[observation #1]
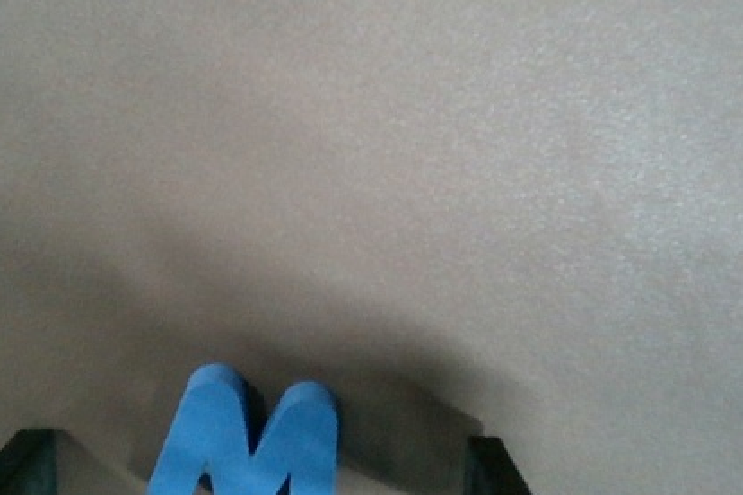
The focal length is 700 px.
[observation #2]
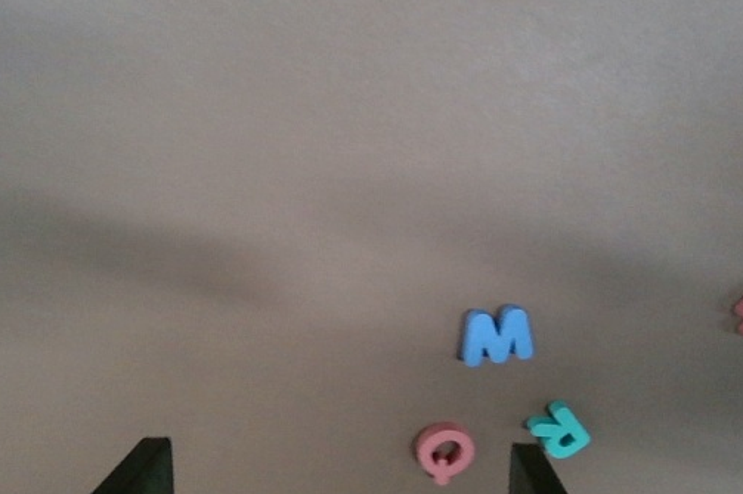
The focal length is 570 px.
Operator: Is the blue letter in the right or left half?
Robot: Right.
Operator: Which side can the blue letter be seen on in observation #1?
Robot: Left.
